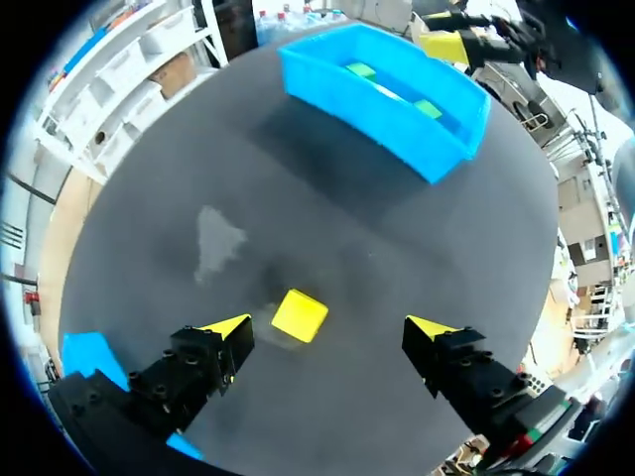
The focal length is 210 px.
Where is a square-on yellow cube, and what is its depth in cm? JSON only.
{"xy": [301, 316], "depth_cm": 14.2}
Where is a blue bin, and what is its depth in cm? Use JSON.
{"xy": [378, 106], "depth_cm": 16.3}
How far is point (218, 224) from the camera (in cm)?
18.1
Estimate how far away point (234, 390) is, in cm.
14.9
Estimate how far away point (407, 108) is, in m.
0.144
